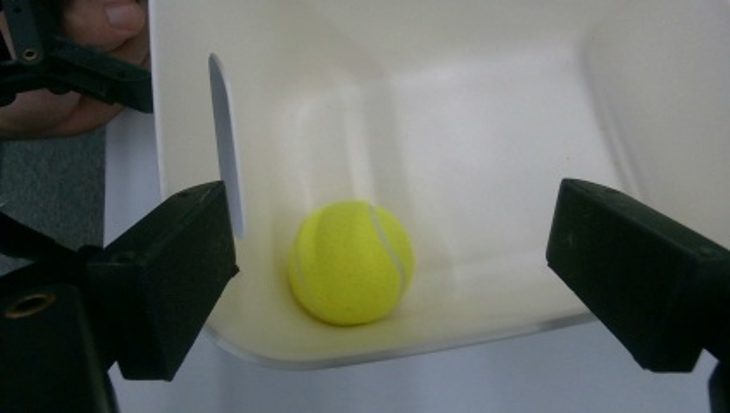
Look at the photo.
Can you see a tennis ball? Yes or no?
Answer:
Yes
